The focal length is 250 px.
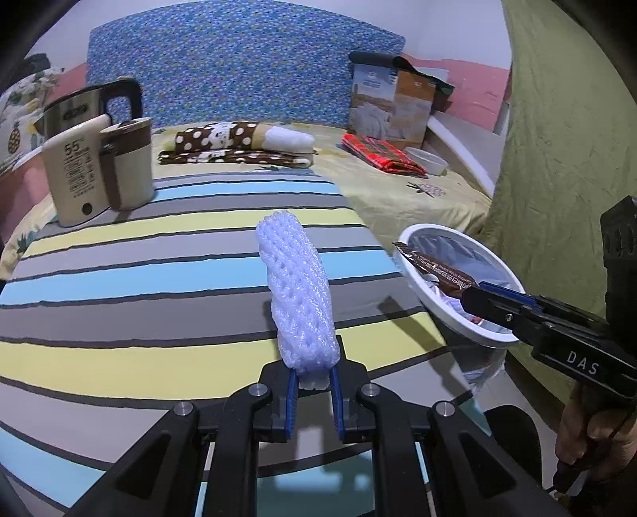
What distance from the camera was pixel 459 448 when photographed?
4.6 centimetres

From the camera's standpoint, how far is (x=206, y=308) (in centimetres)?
19.5

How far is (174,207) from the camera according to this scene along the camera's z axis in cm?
30.5

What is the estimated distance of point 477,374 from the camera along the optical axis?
249 millimetres

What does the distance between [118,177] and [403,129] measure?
1290mm

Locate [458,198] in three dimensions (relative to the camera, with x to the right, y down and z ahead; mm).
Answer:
(549, -309, 794)

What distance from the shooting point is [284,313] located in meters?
0.106

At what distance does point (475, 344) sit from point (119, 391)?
1.156 feet

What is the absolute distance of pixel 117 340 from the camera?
150 mm

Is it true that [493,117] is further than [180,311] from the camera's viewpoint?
Yes

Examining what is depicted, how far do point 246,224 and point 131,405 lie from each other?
24.2 cm

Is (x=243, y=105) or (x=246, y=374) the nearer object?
(x=246, y=374)

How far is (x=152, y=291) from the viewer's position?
195mm

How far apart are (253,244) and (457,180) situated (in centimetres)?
116.0

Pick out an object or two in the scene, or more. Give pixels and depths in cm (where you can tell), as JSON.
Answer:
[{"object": "beige-and-brown jug", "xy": [127, 163], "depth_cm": 23.5}, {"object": "beige kettle", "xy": [75, 175]}, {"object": "striped cloth", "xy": [167, 278], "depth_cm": 21.0}]

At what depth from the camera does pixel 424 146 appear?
1.202 meters

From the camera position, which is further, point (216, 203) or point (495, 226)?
point (495, 226)

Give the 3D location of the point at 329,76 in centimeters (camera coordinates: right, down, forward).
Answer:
(8.1, -119.9, 107.8)
